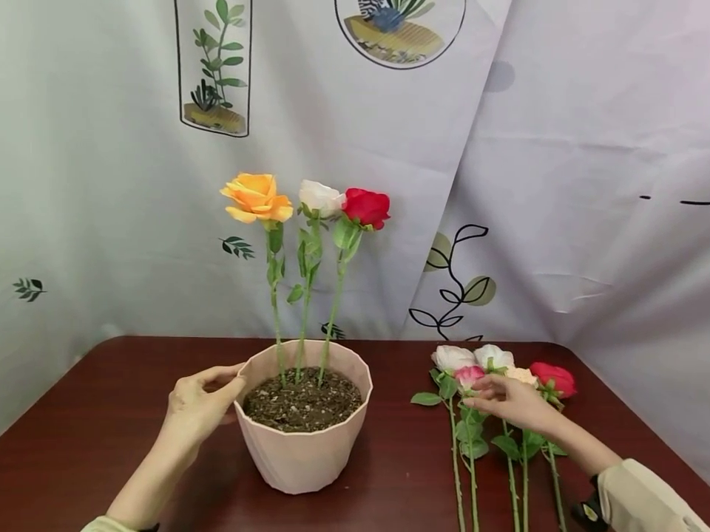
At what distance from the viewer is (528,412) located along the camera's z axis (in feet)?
1.356

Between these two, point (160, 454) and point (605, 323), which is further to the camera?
point (605, 323)

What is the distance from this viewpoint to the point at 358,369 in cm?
47.4

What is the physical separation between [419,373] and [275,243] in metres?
0.399

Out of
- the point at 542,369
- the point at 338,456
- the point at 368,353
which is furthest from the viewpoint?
the point at 368,353

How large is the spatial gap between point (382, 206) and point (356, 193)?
42mm

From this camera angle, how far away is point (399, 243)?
595 mm

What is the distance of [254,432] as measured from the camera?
0.364m

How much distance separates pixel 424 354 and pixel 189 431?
48.8 cm

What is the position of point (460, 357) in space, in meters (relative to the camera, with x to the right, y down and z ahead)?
(0.198, 0.190, 0.632)

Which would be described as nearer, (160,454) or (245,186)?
(160,454)

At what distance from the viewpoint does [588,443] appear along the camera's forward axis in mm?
366

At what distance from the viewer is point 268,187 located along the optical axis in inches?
16.71

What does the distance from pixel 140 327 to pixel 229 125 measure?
0.453 m

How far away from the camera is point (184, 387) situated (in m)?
0.375

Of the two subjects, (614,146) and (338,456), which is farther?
(614,146)

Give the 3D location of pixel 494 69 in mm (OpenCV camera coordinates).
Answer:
(205, -319, 494)

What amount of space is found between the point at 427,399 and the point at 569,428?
0.244 metres

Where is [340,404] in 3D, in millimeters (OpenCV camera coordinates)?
(-19, 206, 454)

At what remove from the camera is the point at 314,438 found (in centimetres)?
34.8

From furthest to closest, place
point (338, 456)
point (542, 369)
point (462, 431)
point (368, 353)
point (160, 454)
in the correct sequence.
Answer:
point (368, 353) > point (542, 369) > point (462, 431) > point (338, 456) > point (160, 454)

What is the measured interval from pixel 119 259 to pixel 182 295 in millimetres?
129

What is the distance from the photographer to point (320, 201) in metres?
0.471
